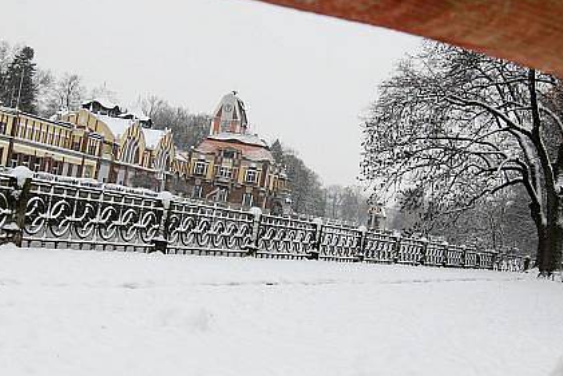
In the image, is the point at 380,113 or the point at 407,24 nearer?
the point at 407,24

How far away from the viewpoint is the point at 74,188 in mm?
12137

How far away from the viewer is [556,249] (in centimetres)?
2279

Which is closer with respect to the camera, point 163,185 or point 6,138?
point 6,138

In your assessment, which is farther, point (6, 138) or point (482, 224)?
point (482, 224)

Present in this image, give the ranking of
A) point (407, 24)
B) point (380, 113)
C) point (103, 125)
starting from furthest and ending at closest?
point (103, 125) → point (380, 113) → point (407, 24)

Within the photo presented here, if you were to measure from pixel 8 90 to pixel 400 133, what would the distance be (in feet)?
163

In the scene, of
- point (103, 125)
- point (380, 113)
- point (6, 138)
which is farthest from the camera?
point (103, 125)

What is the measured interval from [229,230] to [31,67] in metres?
50.6

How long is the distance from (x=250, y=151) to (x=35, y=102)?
26.0 metres

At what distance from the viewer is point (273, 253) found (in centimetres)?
1827

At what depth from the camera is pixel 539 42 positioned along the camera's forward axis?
1415 mm

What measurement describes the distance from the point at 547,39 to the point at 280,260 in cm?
1630

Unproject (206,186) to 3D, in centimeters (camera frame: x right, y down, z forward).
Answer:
(-841, -17, 6339)

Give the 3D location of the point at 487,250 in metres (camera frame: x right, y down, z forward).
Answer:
(11.83, 3.62, 33.91)

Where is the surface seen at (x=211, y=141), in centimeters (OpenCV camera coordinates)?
(-824, -550, 6676)

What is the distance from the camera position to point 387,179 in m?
22.6

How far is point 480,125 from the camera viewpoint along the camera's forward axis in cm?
2315

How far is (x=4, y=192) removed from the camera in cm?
1081

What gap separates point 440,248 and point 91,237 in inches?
779

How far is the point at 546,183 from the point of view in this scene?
21889 mm

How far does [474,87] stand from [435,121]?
1.91m

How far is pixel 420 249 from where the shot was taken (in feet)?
88.8
